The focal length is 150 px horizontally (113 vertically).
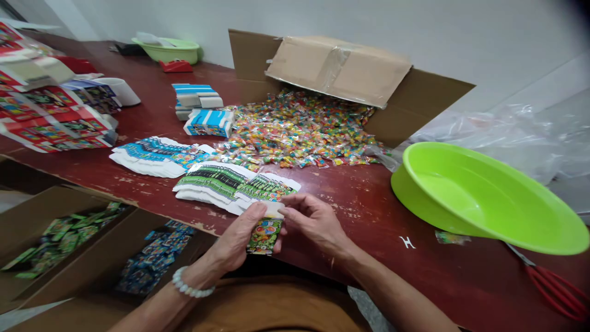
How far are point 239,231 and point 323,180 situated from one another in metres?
0.29

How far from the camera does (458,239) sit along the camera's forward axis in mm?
356

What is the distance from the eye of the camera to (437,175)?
482mm

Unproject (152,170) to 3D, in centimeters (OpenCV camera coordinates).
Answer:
(-35.0, 1.9, 36.0)

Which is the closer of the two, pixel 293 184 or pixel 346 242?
pixel 346 242

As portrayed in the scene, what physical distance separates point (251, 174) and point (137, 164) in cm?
28.0

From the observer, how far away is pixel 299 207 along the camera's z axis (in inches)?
10.91

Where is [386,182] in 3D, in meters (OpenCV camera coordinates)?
(0.298, 0.077, 0.470)

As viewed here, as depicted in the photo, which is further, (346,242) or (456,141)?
(456,141)

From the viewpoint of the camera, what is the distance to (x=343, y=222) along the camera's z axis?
0.35 meters

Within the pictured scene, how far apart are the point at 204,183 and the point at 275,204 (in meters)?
0.19

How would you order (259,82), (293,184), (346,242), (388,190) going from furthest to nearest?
1. (259,82)
2. (388,190)
3. (293,184)
4. (346,242)

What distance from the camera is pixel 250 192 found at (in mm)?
344

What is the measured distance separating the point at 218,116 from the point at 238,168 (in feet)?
0.93

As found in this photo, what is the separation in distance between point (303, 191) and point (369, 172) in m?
0.25

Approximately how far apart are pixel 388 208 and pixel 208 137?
632 millimetres

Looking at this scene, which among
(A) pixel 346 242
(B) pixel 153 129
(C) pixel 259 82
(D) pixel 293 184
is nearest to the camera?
(A) pixel 346 242

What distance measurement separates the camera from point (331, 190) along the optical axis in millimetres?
413

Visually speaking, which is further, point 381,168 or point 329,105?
point 329,105

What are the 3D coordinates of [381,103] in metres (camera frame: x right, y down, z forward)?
(0.248, -0.229, 0.412)

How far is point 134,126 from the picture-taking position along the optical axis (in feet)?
1.62

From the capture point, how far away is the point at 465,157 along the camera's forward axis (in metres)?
0.46

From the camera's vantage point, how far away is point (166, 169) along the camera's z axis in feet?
1.21
